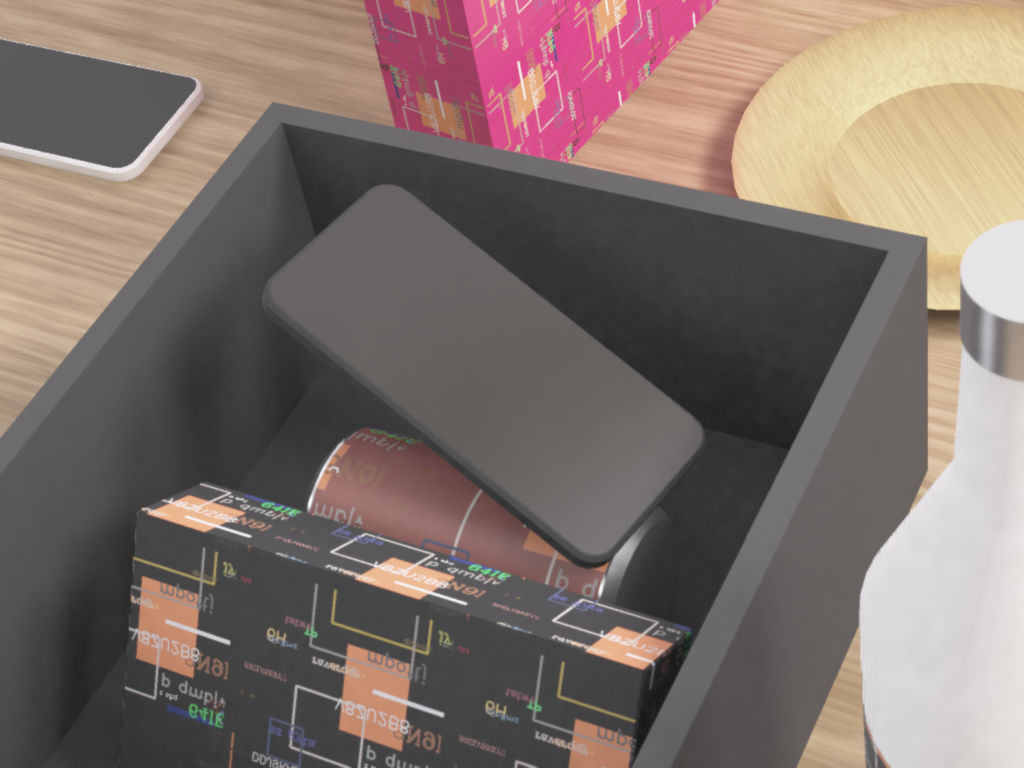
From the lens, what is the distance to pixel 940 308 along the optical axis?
792 millimetres

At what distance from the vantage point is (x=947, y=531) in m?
0.452

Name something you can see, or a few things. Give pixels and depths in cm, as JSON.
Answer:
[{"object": "phone", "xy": [486, 374], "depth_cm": 67.8}]

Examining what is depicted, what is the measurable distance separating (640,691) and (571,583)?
0.264 ft

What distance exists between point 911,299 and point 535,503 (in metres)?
0.143

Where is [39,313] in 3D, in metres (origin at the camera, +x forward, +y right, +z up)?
(0.893, -0.210, 0.031)

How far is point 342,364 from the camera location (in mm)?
669

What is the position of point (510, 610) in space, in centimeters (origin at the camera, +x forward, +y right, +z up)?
(61.9, 0.0, -7.0)

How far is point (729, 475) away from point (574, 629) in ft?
0.564

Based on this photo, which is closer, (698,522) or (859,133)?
(698,522)

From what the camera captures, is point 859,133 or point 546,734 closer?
point 546,734

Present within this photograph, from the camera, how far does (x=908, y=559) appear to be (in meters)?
0.468

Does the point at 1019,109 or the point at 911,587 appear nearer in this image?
the point at 911,587

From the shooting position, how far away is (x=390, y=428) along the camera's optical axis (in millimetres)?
809

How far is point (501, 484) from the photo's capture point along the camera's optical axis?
0.659 m

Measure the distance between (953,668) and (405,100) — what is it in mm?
472

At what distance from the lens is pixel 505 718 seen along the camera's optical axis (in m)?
0.614

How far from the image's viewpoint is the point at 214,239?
74.2cm
